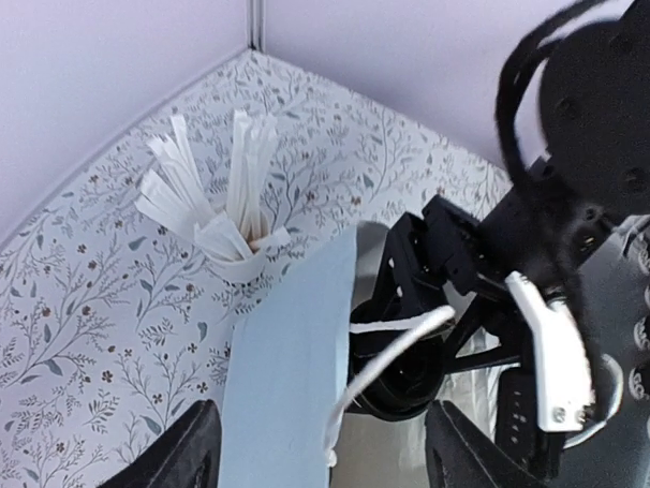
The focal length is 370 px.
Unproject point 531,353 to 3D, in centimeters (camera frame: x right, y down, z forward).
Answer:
(9.2, 4.9, 14.0)

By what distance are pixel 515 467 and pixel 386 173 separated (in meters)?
0.609

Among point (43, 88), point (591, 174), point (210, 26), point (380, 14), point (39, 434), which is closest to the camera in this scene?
point (591, 174)

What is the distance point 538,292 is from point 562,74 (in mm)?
112

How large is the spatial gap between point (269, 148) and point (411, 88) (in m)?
0.500

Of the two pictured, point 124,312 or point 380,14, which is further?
point 380,14

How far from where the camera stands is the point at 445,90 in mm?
683

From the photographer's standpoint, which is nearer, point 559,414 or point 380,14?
point 559,414

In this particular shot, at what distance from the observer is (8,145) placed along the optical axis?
0.419 m

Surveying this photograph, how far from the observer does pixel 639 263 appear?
0.610m

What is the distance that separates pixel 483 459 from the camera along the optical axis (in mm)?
62

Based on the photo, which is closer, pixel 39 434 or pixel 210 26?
pixel 39 434

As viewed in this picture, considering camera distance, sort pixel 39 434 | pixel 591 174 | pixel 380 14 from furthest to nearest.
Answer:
pixel 380 14 → pixel 39 434 → pixel 591 174

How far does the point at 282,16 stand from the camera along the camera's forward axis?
0.750 metres

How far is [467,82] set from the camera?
643mm

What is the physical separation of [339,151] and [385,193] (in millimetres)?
118

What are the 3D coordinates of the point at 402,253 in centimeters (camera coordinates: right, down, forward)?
(4.1, 0.5, 18.8)

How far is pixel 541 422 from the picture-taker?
0.388 ft

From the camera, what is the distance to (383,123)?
27.83 inches

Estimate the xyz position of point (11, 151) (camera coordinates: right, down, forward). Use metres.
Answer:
(-0.512, -0.147, 0.430)

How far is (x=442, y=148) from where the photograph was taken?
69.1 cm

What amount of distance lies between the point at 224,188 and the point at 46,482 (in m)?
0.531

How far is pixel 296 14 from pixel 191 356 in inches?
29.27
